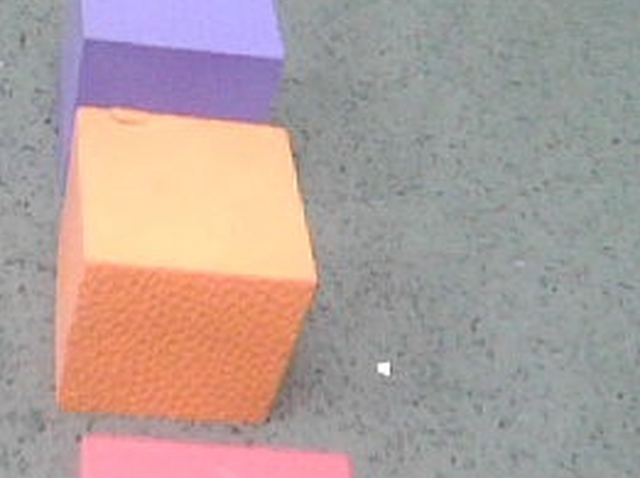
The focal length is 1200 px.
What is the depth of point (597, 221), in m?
0.434
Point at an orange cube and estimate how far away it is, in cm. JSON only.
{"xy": [187, 261], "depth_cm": 29.6}
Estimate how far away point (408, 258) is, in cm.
40.3
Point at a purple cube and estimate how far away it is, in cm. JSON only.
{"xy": [170, 18], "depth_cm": 36.2}
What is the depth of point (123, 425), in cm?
33.6
